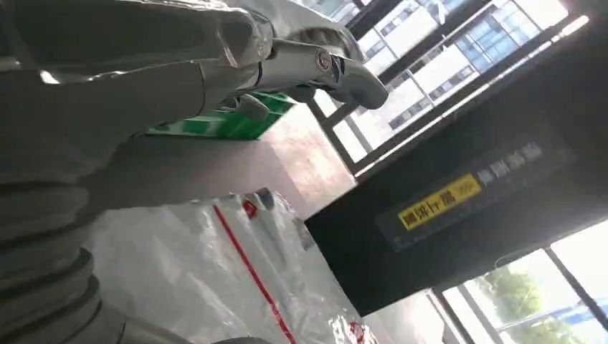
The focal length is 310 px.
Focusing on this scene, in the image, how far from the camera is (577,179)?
0.887 feet

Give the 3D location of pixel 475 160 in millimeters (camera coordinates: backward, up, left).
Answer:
(-308, 13, -168)

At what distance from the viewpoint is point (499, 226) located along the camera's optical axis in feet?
0.968

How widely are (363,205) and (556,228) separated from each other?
0.599 ft

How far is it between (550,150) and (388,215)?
0.163 m

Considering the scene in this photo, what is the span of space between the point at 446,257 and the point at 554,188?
0.385 ft

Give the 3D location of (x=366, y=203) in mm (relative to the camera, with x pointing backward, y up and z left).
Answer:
(-360, -35, -67)

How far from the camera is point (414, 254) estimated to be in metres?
0.333

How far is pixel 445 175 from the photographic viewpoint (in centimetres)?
32.1

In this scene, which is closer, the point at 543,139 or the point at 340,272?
the point at 543,139

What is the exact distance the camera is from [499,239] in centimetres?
29.4

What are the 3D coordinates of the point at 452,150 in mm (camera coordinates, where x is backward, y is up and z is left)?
(-318, 24, -148)

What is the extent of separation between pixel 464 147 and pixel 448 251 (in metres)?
0.108

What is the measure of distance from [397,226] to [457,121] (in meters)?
0.128

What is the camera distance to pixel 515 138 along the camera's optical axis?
0.960 feet

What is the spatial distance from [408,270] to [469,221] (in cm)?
8.3

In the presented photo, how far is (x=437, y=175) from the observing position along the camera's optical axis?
32.5 centimetres

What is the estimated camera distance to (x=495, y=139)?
0.986 ft

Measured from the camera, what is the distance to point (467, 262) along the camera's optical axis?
307mm
